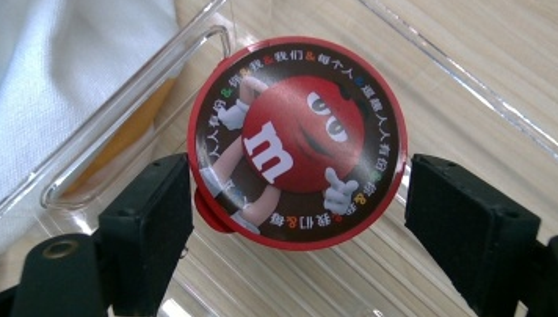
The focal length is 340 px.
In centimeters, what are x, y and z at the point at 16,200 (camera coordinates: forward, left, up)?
(10.4, 8.2, -1.3)

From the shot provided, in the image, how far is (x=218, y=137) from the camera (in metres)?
0.09

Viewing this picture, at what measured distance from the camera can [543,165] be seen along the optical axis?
18.6 cm

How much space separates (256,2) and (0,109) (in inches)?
5.49

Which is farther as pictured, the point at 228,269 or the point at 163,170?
the point at 228,269

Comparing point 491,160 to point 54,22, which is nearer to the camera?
point 54,22

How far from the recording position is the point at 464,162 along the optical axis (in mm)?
184

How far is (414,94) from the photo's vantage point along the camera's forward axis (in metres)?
0.19

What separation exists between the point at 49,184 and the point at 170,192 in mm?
59

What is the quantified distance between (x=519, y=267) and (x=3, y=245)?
0.14m

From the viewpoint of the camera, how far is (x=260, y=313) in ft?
0.54

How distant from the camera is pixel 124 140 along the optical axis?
6.03 inches

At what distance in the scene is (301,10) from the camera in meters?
0.20

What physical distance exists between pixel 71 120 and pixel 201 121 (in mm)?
57

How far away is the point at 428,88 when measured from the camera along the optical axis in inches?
7.54

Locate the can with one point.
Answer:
[300, 142]

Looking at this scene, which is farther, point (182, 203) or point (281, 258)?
point (281, 258)

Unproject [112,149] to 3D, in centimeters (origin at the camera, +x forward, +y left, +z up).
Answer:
(14.7, 7.3, 0.4)
